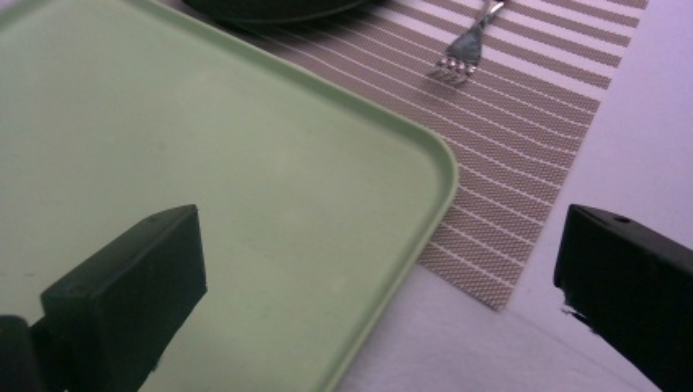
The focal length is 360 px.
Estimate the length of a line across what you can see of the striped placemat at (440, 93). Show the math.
Real size ≈ 20.7 cm
Endpoints: (296, 26), (574, 156)
Apparent size = √((574 − 296)² + (156 − 26)²) = 307 px
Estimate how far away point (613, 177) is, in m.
0.191
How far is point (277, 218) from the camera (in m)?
0.192
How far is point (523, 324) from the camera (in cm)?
16.0
